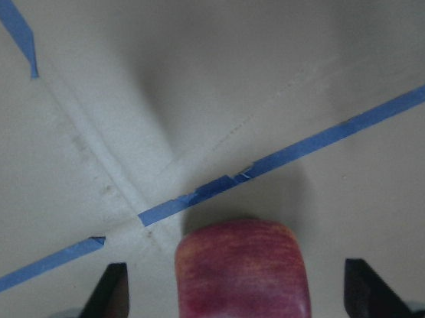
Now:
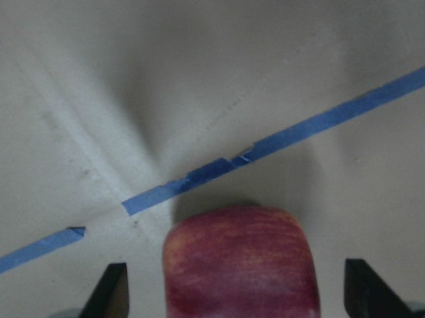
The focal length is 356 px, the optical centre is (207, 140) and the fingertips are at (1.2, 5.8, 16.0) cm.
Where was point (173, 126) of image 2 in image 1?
[184, 147]
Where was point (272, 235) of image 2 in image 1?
[270, 245]
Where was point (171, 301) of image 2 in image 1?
[184, 301]
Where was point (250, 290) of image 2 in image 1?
[251, 292]
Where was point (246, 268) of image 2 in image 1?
[247, 274]
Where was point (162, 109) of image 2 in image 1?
[175, 133]
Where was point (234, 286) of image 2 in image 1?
[237, 289]
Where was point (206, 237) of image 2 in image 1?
[213, 246]
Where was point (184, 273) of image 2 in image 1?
[194, 277]
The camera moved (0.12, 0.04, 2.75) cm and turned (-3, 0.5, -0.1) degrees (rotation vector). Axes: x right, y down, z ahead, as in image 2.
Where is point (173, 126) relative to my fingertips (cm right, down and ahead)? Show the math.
Same point in image 1: (184, 147)
Lens distortion: small
Corrected for the turn = (184, 147) rotated by (3, -0.5, 0.1) degrees = (181, 128)
Disparity in x = 181 - 173 = 8 px, too small to triangulate
Estimated depth ≈ 16.7 cm
Right of the camera = (x - centre x) * depth / focal length = (173 - 207) * 16.7 / 356 = -1.6 cm
Down from the camera = (y - centre y) * depth / focal length = (126 - 140) * 16.7 / 356 = -0.7 cm
From the fingertips = (right, down, depth) - fingertips = (-1.6, -0.7, 16.7) - (1.2, 5.8, 16.0) = (-2.8, -6.5, 0.7) cm
Between the fingers? no
